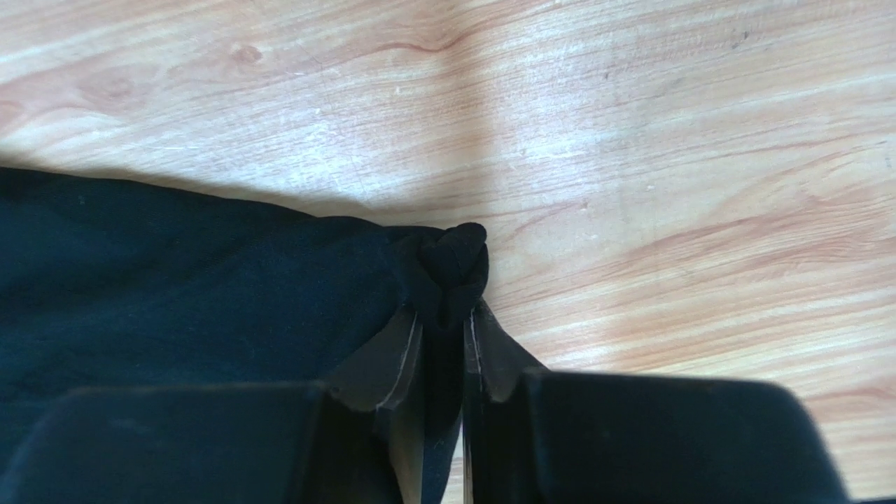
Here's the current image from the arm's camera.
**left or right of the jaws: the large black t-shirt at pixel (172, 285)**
The large black t-shirt at pixel (172, 285) is positioned to the gripper's left.

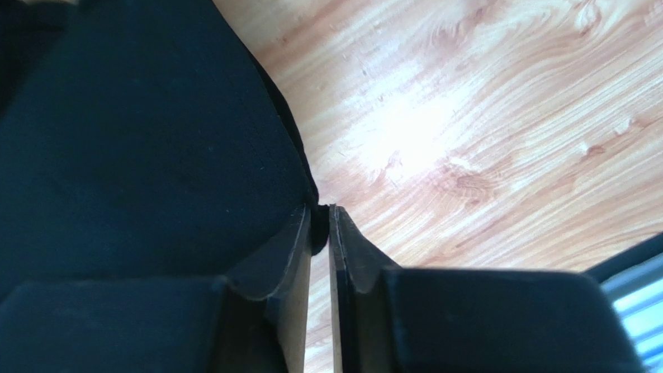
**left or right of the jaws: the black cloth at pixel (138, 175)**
The black cloth at pixel (138, 175) is positioned to the gripper's left.

